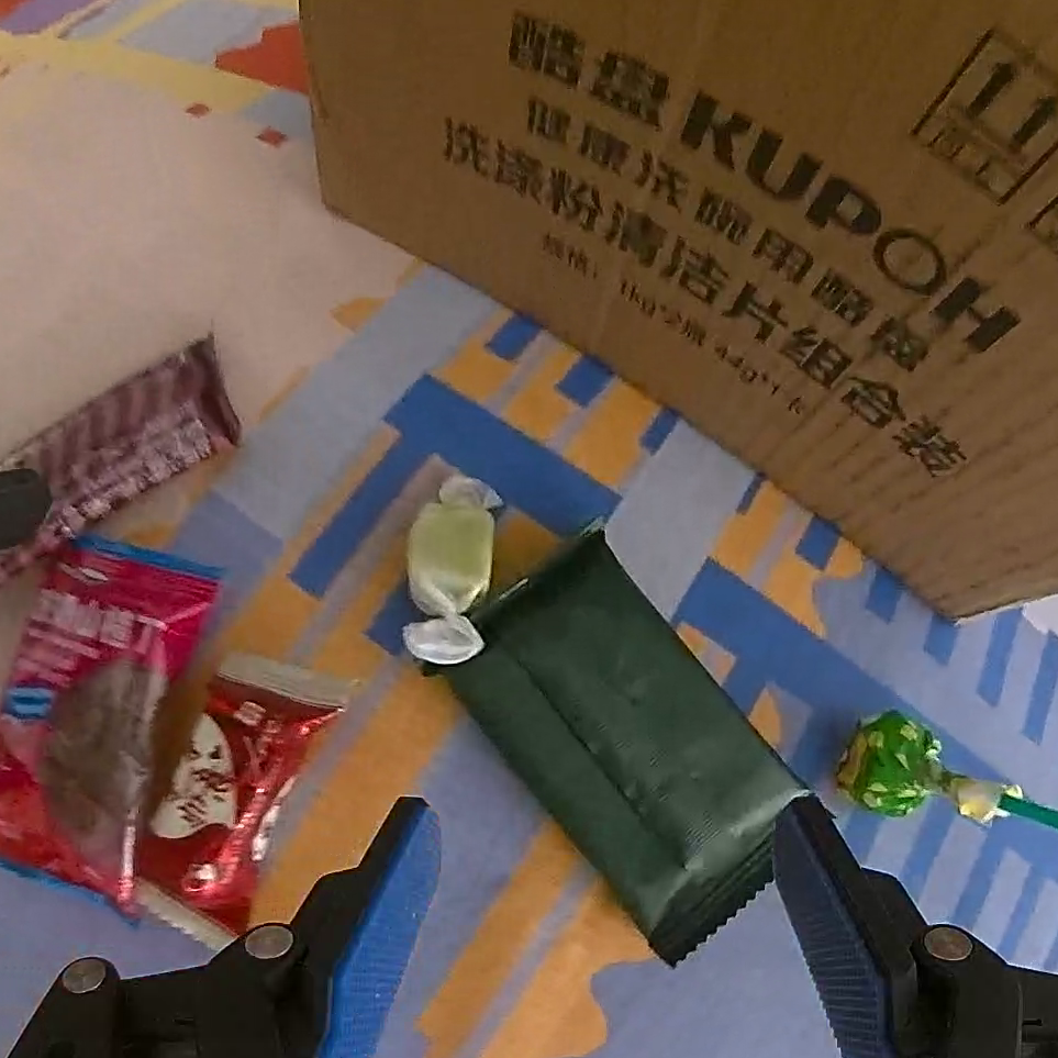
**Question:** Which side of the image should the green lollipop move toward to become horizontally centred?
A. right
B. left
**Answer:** B

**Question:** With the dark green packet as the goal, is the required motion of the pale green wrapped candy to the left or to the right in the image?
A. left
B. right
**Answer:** B

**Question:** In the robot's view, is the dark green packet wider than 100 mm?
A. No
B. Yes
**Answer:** A

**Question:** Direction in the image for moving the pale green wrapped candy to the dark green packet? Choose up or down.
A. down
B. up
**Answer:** A

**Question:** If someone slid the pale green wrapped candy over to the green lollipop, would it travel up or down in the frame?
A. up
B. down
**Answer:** B

